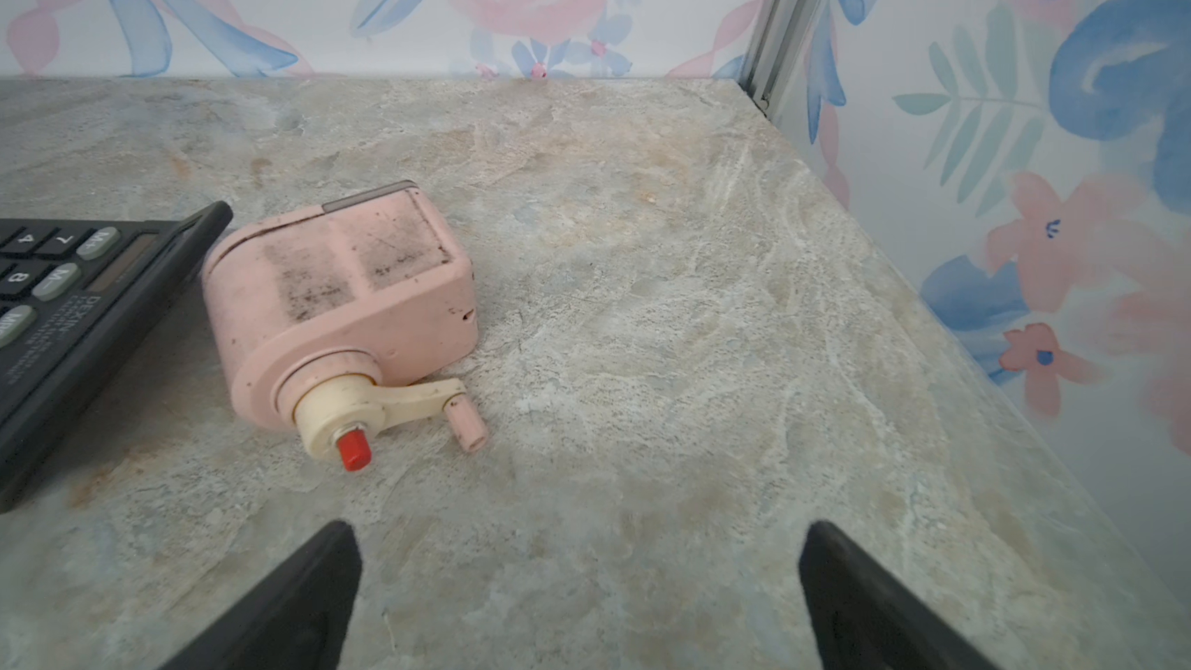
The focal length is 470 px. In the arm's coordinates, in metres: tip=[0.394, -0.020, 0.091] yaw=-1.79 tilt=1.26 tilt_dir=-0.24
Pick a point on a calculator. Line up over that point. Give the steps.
Calculator: at (57, 290)
Where the gripper would land: (563, 643)
Offset right in the image ≈ -0.209 m
Offset up in the image ≈ 0.096 m
Image right, in the arm's axes = (cos(yaw), sin(yaw)) = (cos(-1.79), sin(-1.79)) = (-0.217, -0.976)
Image up, in the arm's axes = (-sin(yaw), cos(yaw)) = (0.976, -0.217)
Move = offset right · image right + offset up · image up = -0.209 · (-0.217, -0.976) + 0.096 · (0.976, -0.217) = (0.139, 0.183) m
Goal = tip + move = (0.394, -0.020) + (0.139, 0.183) = (0.533, 0.163) m
Length of the move = √(0.139² + 0.183²) = 0.230 m
Lined up before the move (within 0.02 m)? 0.230 ≥ 0.02, so no
